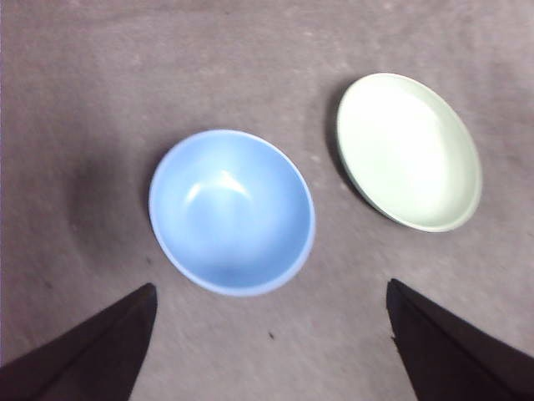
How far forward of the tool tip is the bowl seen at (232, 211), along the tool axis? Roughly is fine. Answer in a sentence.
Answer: Moving straight along its axis, the tool tip reaches the level of the bowl seen at (232, 211) after 22 cm.
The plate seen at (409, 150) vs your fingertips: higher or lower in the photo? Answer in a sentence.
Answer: The plate seen at (409, 150) is higher in the photo.
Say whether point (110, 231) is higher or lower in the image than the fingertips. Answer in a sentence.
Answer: Point (110, 231) is higher in the image.
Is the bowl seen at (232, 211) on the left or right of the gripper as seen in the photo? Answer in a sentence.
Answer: From the hand's current position, the bowl seen at (232, 211) is to the left.
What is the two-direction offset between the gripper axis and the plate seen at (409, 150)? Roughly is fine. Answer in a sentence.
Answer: The alignment correction needed for the plate seen at (409, 150) in the tool frame is 17 cm to the right and 4 cm down.
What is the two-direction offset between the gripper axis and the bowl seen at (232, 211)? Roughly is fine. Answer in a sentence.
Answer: The sideways and vertical offset from the gripper's axis to the bowl seen at (232, 211) is 4 cm to the left and 6 cm down.
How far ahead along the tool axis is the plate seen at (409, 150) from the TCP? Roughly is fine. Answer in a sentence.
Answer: The forward offset of the plate seen at (409, 150) from the gripper's fingertips along the gripper's axis is 36 cm.
